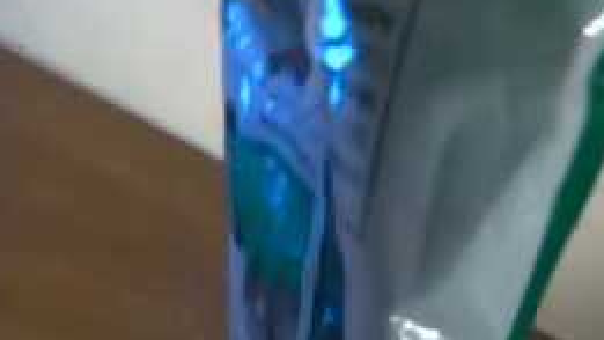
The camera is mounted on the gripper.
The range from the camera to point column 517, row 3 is 6.8 cm.
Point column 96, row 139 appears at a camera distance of 36.7 cm.
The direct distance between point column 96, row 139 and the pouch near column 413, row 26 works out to 31.4 cm.
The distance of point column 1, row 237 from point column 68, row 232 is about 3.0 cm.
